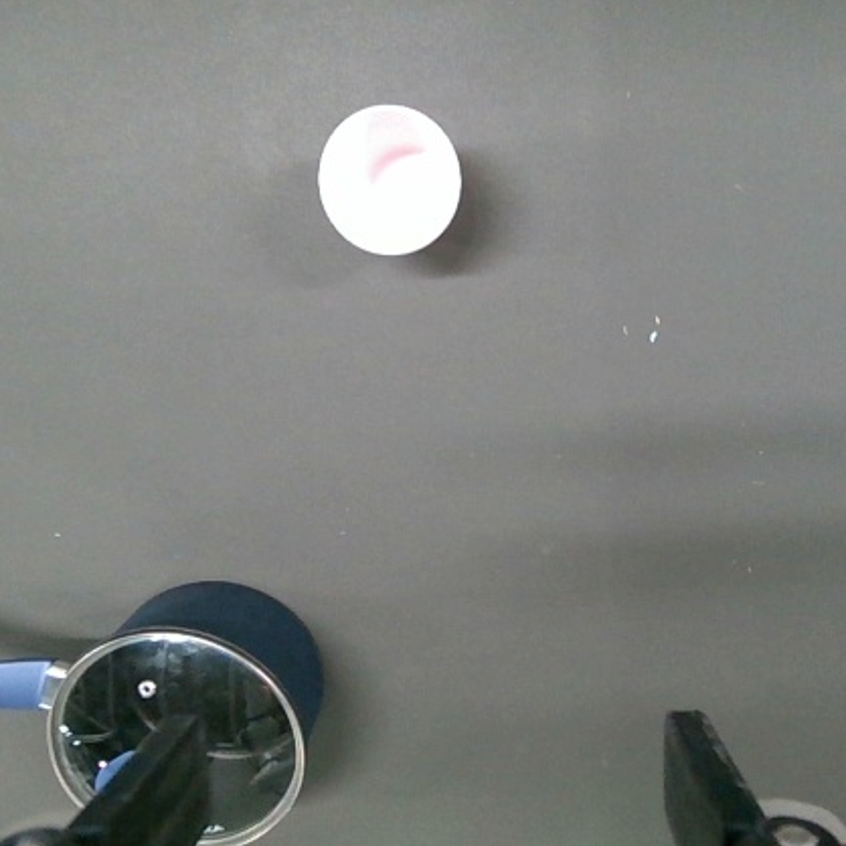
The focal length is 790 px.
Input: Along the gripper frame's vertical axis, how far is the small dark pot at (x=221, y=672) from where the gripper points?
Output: Down 10.6 centimetres.
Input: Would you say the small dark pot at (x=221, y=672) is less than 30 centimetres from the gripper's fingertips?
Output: No.
